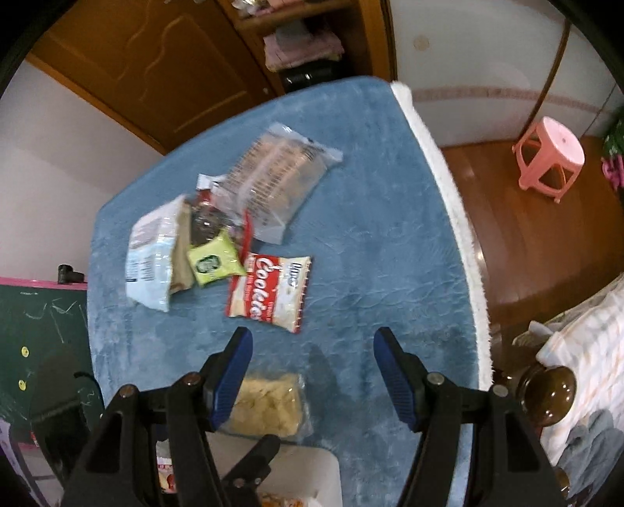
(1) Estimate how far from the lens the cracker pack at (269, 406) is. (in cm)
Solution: 17.6 centimetres
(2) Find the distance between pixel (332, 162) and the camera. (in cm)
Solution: 22.0 centimetres
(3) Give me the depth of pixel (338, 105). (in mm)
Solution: 243 millimetres
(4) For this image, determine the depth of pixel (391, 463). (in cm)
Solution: 16.0 centimetres
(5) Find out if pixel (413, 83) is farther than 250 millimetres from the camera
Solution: Yep
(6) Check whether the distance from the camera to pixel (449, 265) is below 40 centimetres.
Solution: Yep
